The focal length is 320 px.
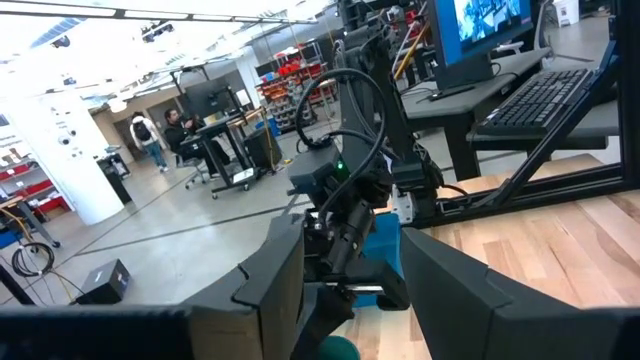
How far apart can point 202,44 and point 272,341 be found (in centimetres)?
620.6

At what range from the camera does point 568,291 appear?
0.43 m

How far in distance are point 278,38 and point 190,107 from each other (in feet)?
8.04

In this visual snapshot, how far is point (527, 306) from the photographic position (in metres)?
0.06

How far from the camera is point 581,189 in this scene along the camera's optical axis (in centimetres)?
58.2

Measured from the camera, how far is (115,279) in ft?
9.54

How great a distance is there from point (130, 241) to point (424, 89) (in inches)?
167.08

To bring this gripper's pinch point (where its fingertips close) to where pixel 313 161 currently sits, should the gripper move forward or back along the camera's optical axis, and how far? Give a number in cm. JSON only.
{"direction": "forward", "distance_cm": 25.5}

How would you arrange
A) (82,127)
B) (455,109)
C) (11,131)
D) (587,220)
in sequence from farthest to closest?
(82,127) > (11,131) > (455,109) > (587,220)

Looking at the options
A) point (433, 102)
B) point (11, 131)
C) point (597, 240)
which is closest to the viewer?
point (597, 240)

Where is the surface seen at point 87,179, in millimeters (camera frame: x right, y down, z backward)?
(-3895, -59, -5306)

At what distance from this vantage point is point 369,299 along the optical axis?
1.746ft

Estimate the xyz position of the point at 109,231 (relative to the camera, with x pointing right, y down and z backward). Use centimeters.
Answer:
(-322.3, 73.1, -485.0)

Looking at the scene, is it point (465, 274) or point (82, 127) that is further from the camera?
point (82, 127)

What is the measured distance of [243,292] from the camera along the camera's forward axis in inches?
2.48

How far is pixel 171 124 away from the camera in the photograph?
4639 mm

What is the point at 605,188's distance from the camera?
57.1cm

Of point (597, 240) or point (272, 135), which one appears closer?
point (597, 240)

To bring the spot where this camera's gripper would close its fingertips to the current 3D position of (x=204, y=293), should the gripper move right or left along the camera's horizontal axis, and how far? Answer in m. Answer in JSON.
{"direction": "left", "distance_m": 0.033}

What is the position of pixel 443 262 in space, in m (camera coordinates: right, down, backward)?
(0.029, 0.019, -0.078)

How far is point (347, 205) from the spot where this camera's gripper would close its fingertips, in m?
0.27

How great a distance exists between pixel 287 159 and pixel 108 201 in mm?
3293

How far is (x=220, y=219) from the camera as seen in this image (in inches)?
146.42

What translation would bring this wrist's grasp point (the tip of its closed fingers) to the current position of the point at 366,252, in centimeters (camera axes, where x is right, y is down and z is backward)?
(8.1, 12.6, -57.0)

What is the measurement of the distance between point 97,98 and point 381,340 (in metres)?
6.56

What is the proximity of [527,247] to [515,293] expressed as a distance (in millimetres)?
561

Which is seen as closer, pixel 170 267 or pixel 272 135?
pixel 170 267
